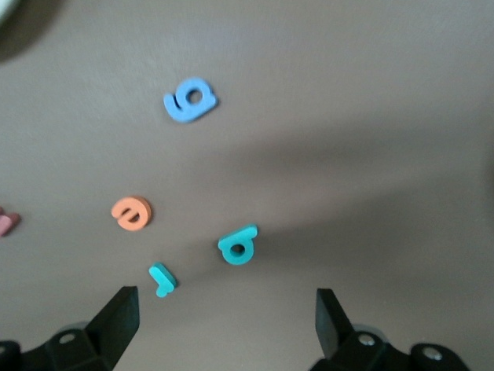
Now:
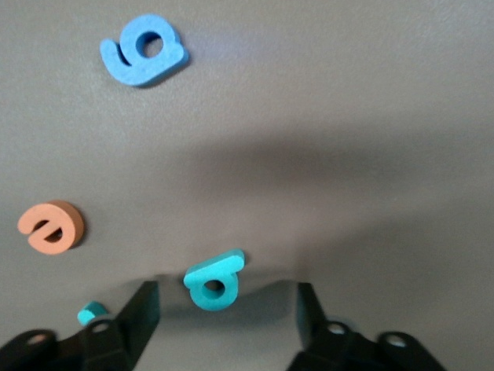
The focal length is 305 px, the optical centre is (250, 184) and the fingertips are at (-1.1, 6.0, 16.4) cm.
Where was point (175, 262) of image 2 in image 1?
[211, 233]
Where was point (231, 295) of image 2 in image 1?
[249, 253]
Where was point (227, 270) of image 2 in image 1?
[246, 237]
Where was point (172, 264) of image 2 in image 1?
[209, 234]
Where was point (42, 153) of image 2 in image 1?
[125, 165]
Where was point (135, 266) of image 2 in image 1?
[184, 236]
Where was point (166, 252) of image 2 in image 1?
[205, 227]
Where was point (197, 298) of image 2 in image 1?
[227, 256]
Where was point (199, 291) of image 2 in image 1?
[228, 252]
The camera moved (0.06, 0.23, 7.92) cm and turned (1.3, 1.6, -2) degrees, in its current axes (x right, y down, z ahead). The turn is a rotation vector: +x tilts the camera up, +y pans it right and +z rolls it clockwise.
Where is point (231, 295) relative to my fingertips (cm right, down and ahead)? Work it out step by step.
In image 1: (249, 253)
Lens distortion: small
Corrected for the turn = (249, 253) rotated by (-1.3, -1.6, 2) degrees = (238, 260)
Parallax in y = 260 - 295 = -35 px
Pixels from centre = 260 - 184 = 76 px
Depth = (focal length * move down - pixels from centre * move ahead) / parallax = (305 * 0.23 - 76 * 7.92) / (-35) = (70.15 - 601.92) / (-35) = -531.77 / (-35) = 15.2 cm
Right of the camera = (x - centre x) * depth / focal length = (231 - 250) * 15.2 / 305 = -0.9 cm
Down from the camera = (y - centre y) * depth / focal length = (295 - 184) * 15.2 / 305 = 5.5 cm
Offset = (right, down, depth) - fingertips = (-0.9, 5.5, 15.2) - (-1.1, 6.0, 16.4) = (0.2, -0.5, -1.2) cm
Would the fingertips close on that exact spot? yes
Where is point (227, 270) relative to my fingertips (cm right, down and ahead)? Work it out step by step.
In image 1: (246, 237)
Lens distortion: small
Corrected for the turn = (246, 237) rotated by (-1.3, -1.6, 2) degrees = (235, 244)
Parallax in y = 244 - 270 = -26 px
Pixels from centre = 244 - 184 = 60 px
Depth = (focal length * move down - pixels from centre * move ahead) / parallax = (305 * 0.23 - 60 * 7.92) / (-26) = (70.15 - 475.2) / (-26) = -405.05 / (-26) = 15.6 cm
Right of the camera = (x - centre x) * depth / focal length = (227 - 250) * 15.6 / 305 = -1.2 cm
Down from the camera = (y - centre y) * depth / focal length = (270 - 184) * 15.6 / 305 = 4.4 cm
Offset = (right, down, depth) - fingertips = (-1.2, 4.4, 15.6) - (-1.1, 6.0, 16.4) = (-0.1, -1.6, -0.8) cm
Would the fingertips close on that exact spot? maybe
